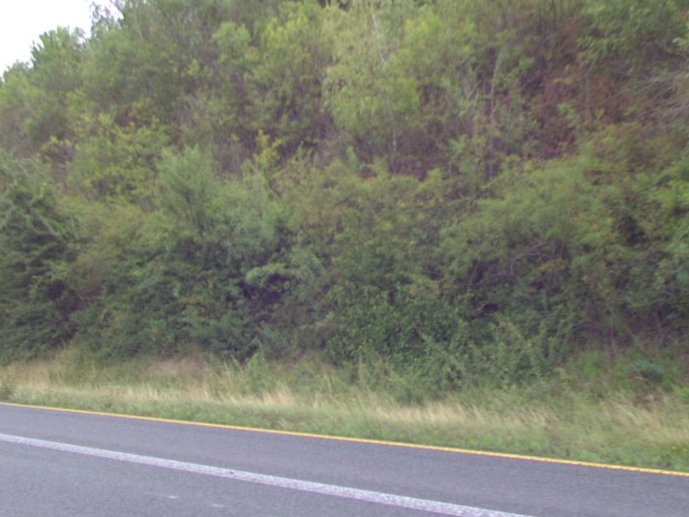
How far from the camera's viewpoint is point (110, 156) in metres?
27.3

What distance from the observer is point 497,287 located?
578 inches

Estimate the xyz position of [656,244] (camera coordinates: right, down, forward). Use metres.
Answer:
(4.79, -0.19, 12.67)

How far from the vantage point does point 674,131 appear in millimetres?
14550

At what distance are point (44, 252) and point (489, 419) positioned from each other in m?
15.7

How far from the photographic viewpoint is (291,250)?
18.4 meters

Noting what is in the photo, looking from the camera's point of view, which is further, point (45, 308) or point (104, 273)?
point (45, 308)

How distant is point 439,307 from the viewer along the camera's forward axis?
14103 millimetres

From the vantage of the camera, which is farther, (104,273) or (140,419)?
(104,273)

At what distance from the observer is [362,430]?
1107cm

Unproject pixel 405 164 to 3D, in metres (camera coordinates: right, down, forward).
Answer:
(1.47, -2.21, 19.97)

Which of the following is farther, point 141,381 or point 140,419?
point 141,381

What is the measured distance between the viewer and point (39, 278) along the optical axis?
23040 millimetres

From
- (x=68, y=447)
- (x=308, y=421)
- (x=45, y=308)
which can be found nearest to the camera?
(x=68, y=447)

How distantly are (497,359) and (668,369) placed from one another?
2.57m

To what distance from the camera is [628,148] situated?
47.9ft

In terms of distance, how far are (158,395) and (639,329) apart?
32.1ft

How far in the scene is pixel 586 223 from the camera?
1284cm

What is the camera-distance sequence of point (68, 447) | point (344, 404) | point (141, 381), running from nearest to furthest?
1. point (68, 447)
2. point (344, 404)
3. point (141, 381)

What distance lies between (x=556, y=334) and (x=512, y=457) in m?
4.58

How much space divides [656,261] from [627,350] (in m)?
1.43

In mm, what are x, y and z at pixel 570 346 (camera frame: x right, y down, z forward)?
(3557, 1369, 12783)

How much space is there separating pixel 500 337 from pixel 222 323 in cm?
665
